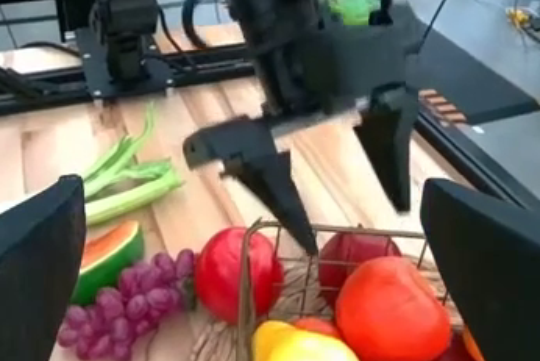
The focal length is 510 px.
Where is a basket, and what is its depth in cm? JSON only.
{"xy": [300, 302], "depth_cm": 47.3}
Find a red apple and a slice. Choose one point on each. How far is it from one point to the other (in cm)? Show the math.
Red apple: at (348, 249), depth ≈ 43.7 cm
Slice: at (113, 252), depth ≈ 47.3 cm
Gap across the image ≈ 21.1 cm
Depth gap = 47.3 − 43.7 = 3.6 cm
Total distance = √(gap across the image² + depth gap²) = √(21.1² + 3.6²) = 21.4 cm
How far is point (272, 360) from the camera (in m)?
0.320
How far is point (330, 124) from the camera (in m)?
0.717
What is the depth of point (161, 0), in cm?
297.8
